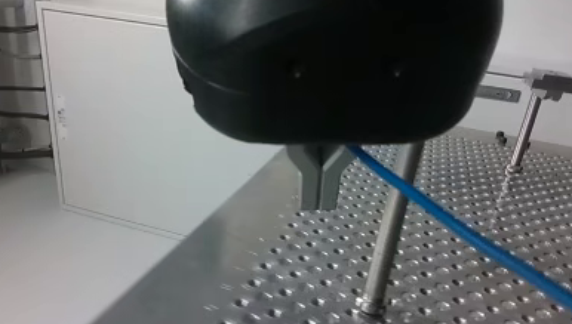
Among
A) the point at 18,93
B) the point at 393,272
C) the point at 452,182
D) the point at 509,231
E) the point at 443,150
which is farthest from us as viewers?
the point at 18,93

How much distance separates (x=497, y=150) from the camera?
1.916ft

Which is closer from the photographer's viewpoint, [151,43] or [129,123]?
[151,43]

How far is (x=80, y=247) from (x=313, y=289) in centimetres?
134.5

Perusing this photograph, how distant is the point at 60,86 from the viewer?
145.5 centimetres

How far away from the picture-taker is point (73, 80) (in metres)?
1.43

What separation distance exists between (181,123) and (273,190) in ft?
3.32

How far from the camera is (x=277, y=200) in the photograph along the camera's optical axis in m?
0.38

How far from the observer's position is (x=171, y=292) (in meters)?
0.25

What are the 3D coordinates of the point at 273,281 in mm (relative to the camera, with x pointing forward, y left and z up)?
(274, 8, -74)

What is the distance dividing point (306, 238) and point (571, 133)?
3.135 ft

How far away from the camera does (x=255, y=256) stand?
29.7 centimetres

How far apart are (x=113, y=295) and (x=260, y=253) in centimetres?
109.3

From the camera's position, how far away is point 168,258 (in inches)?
11.23

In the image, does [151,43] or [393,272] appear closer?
[393,272]

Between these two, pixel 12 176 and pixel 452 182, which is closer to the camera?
pixel 452 182

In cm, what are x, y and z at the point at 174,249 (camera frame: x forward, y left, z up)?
(29.5, 7.4, -5.8)

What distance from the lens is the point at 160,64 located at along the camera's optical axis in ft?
4.29

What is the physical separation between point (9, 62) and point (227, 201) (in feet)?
5.69

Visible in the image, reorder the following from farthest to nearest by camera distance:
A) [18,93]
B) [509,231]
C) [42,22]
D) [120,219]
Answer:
[18,93] → [120,219] → [42,22] → [509,231]

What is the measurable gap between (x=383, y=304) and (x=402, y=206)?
0.06 meters

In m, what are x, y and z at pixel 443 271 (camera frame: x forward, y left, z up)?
(0.309, -0.109, -0.076)

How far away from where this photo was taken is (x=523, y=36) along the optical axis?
1241 mm
